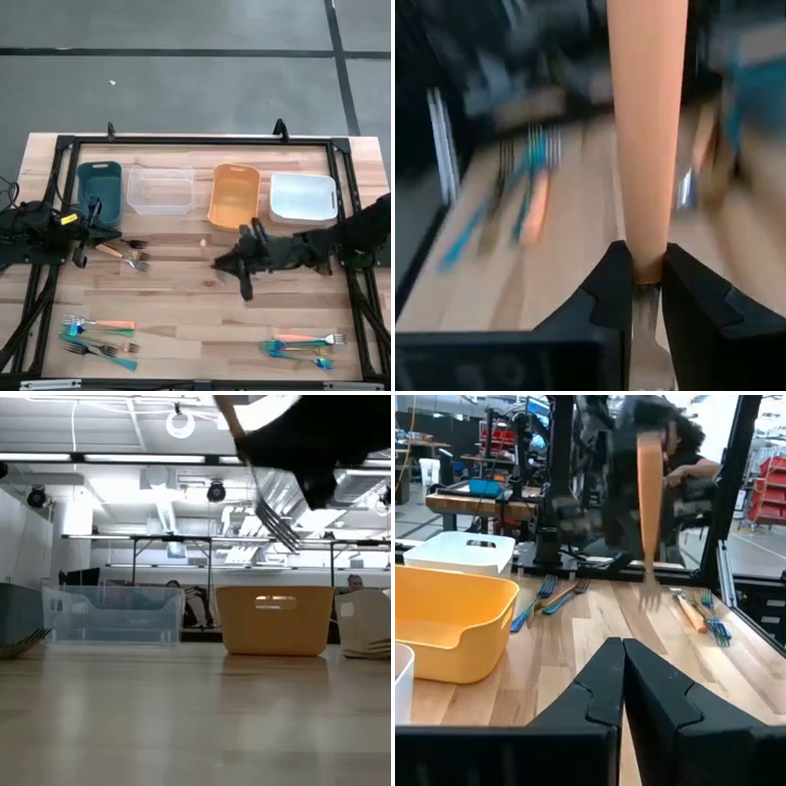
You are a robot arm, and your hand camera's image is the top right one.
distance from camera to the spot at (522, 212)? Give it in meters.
0.435 meters, roughly.
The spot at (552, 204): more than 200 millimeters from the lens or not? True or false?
true
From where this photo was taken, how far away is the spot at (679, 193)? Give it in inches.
Approximately 15.0 inches.
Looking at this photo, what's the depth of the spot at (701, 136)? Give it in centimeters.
It's 44.8 centimeters away.
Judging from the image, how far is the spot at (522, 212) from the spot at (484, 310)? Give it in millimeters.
About 134 millimeters apart.
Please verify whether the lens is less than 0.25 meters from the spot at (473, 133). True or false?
false
